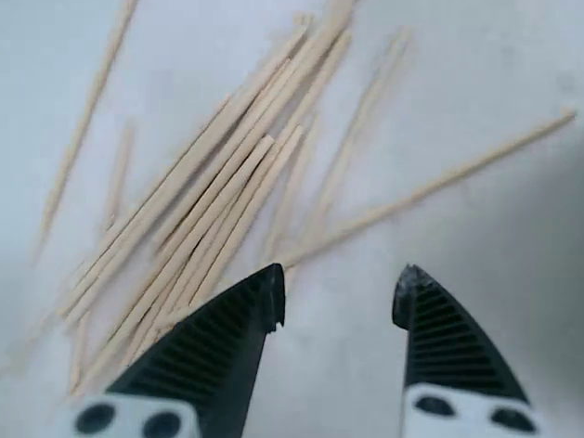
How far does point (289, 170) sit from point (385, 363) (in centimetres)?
10.8

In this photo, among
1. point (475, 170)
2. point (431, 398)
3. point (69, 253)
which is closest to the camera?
point (431, 398)

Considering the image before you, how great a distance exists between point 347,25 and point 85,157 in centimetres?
17.8

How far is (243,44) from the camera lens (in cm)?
23.0

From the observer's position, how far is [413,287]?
121 millimetres

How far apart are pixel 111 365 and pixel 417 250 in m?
0.192

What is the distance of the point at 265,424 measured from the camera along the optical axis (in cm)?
22.6

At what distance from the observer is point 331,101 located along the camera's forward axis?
0.706 feet

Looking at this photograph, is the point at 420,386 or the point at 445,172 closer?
the point at 420,386

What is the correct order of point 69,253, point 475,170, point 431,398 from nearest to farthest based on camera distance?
1. point 431,398
2. point 475,170
3. point 69,253

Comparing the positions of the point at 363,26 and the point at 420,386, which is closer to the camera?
the point at 420,386

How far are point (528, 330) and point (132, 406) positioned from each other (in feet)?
0.568

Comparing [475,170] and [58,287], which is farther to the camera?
[58,287]

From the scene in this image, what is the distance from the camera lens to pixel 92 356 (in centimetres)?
26.5

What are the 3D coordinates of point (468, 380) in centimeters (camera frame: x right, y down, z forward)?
(3.6, 3.2, 8.6)

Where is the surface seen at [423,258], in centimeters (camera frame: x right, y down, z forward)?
(6.3, 1.9, 20.2)

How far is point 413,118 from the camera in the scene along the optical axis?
202 millimetres

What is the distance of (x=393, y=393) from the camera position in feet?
0.673

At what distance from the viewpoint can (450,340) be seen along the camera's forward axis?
0.099m

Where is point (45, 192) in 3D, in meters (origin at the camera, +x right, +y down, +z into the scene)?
(-0.163, -0.018, 0.278)

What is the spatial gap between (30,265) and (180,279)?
0.120 meters

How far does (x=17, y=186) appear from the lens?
0.286 m

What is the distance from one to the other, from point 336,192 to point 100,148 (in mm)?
154
